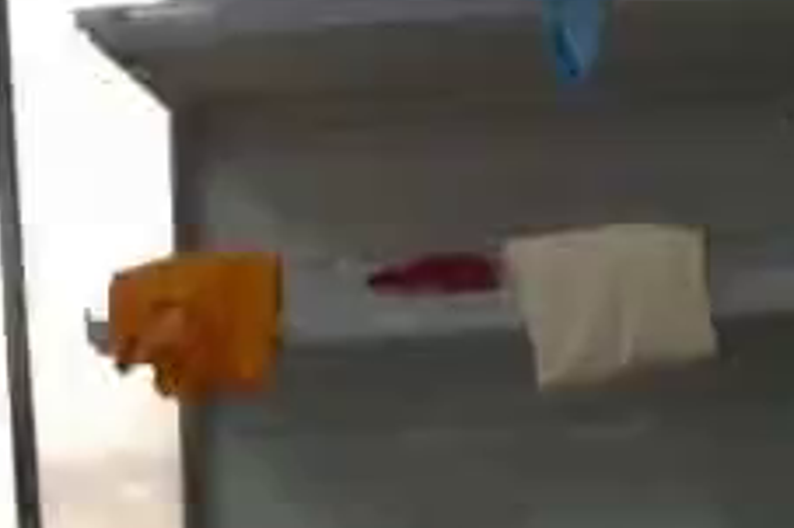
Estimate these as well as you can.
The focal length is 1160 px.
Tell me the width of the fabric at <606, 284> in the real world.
18.8 cm
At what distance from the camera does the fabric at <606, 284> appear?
120.7 cm
